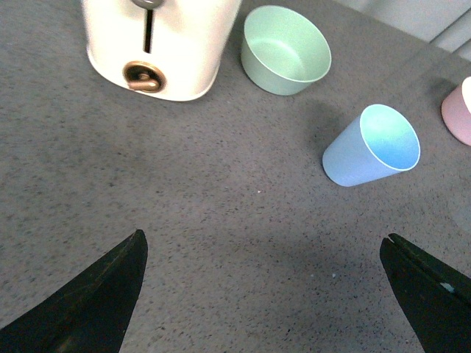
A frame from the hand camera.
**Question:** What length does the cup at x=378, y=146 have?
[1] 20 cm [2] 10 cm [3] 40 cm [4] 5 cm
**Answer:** 2

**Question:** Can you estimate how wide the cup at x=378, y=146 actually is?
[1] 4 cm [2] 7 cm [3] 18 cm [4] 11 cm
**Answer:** 2

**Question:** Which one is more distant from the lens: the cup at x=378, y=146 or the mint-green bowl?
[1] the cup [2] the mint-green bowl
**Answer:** 2

